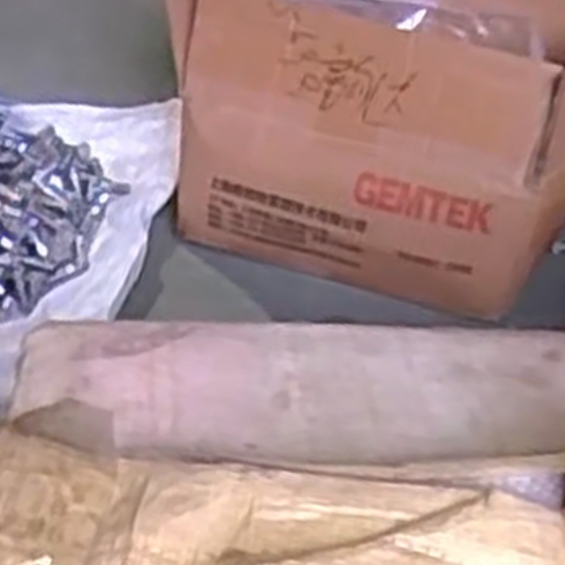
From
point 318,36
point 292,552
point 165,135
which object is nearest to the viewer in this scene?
point 292,552

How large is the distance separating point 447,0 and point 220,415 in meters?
0.79

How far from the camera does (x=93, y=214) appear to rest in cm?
126.1

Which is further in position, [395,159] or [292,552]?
[395,159]

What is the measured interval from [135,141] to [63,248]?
22.2cm

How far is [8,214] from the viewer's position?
117.9 cm

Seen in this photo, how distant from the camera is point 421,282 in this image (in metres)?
1.15

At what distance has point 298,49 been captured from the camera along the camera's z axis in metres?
1.09

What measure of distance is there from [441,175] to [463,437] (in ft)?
1.85

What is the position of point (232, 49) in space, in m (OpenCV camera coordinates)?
(-0.046, -0.217, 1.114)

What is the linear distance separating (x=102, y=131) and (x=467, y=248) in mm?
492

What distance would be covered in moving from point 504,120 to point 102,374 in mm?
599

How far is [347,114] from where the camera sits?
1.10 m

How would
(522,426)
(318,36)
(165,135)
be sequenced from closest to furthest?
(522,426), (318,36), (165,135)

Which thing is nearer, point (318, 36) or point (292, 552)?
point (292, 552)

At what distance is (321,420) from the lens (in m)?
0.57

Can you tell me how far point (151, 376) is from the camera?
1.918 feet

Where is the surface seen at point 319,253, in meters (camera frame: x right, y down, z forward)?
(0.036, -0.029, 1.171)

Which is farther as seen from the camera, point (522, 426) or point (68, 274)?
point (68, 274)

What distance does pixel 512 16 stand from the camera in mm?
1247

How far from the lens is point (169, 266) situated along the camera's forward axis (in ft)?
4.02

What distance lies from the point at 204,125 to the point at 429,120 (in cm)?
21.5

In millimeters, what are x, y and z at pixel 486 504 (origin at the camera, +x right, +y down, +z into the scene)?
(80, 87, 474)
